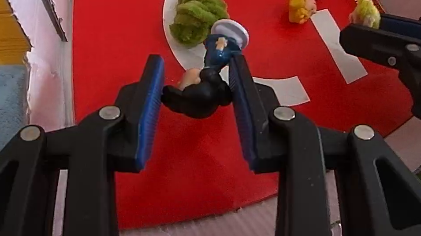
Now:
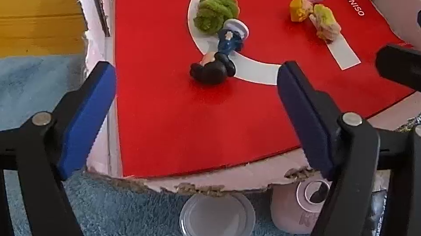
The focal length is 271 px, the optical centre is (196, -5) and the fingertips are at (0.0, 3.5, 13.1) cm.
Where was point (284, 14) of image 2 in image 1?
[280, 12]
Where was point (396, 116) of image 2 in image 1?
[409, 149]
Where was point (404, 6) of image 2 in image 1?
[412, 6]
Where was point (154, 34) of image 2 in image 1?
[121, 39]
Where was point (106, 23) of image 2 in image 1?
[60, 26]
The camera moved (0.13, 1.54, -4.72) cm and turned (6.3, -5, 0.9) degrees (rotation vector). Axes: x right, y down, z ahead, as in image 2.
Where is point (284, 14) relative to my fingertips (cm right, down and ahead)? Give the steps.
In image 1: (280, 12)
Lens distortion: small
With the camera's turn undone = (280, 12) rotated by (-6.3, 5, -0.9) degrees = (309, 42)
Disparity in y = 42 - 14 = 28 px
Pixels from centre = 42 - (-5) = 47 px
Depth = (focal length × move down - pixels from centre × move ahead) / disparity = (271 × 1.54 - 47 × (-4.72)) / 28 = (417.34 - (-221.84)) / 28 = 639.18 / 28 = 22.8 cm
Right of the camera ≈ 7.7 cm
Down from the camera ≈ 1.7 cm
From the fingertips = (right, down, depth) - fingertips = (7.7, 1.7, 22.8) - (0.0, 3.5, 13.1) = (7.7, -1.8, 9.7) cm
Is that point where the fingertips would close? no
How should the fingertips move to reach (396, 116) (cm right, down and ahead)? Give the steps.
In image 1: (409, 149)
Lens distortion: too large to triangulate
Depth ≈ 12.4 cm
Right of the camera ≈ 12.7 cm
Down from the camera ≈ 7.7 cm
From the fingertips = (right, down, depth) - fingertips = (12.7, 7.7, 12.4) - (0.0, 3.5, 13.1) = (12.7, 4.2, -0.7) cm
Is that point where the fingertips would close? no
